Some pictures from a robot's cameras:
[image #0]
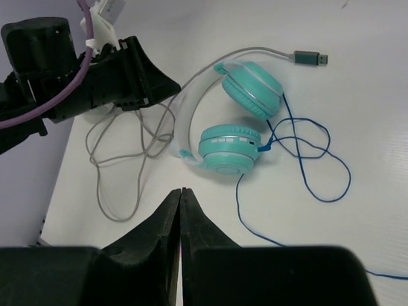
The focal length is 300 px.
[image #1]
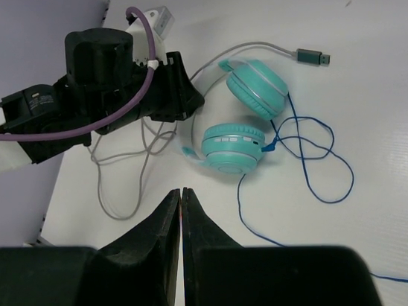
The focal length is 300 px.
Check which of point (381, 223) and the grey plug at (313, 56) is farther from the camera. the grey plug at (313, 56)
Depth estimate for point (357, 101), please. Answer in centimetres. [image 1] approx. 36.4 centimetres
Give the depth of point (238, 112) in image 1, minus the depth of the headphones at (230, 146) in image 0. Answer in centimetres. 9.3 centimetres
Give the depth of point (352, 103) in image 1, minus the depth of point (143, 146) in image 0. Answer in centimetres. -21.6 centimetres
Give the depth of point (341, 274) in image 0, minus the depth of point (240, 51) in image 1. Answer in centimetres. -46.2 centimetres
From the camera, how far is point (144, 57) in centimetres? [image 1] approx. 36.6 centimetres
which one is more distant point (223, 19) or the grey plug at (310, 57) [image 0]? point (223, 19)
